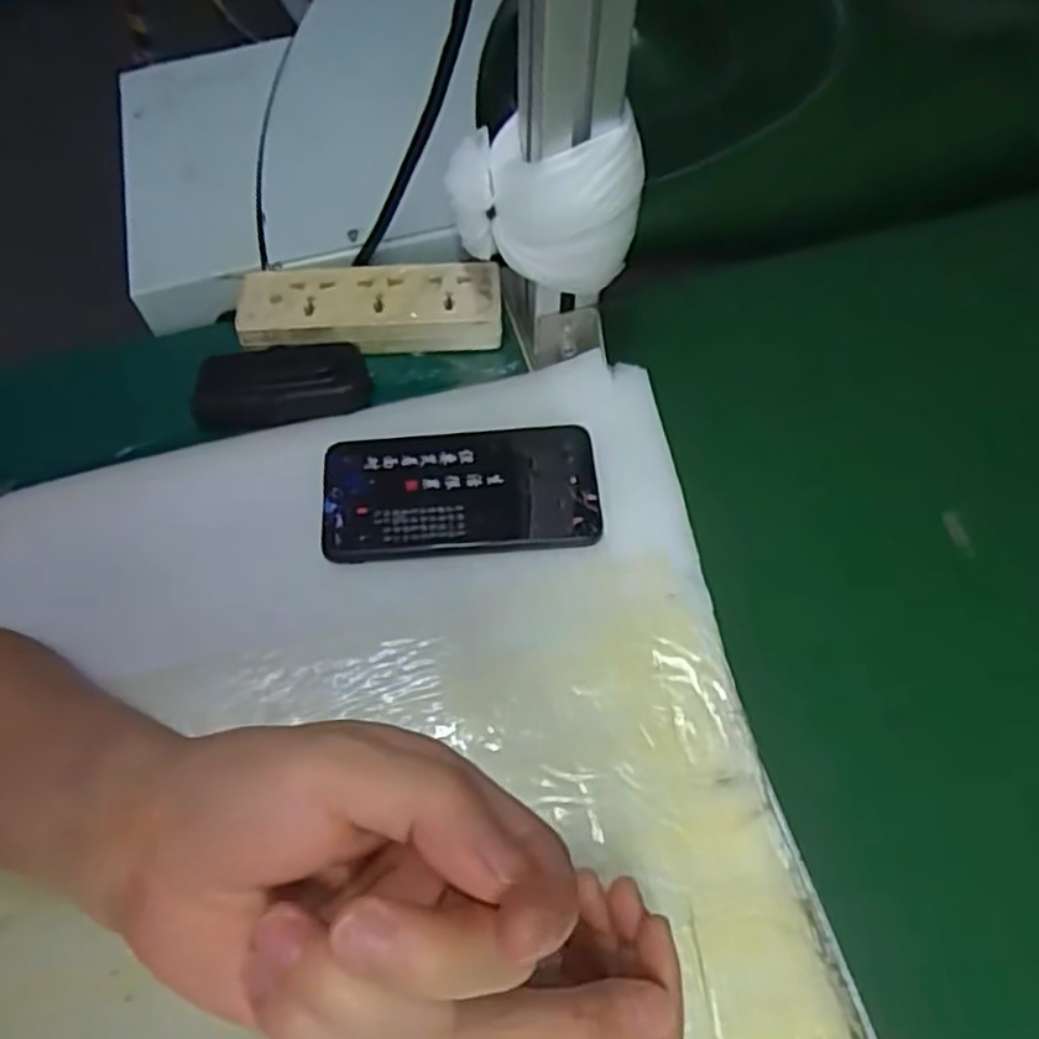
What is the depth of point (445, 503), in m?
0.465
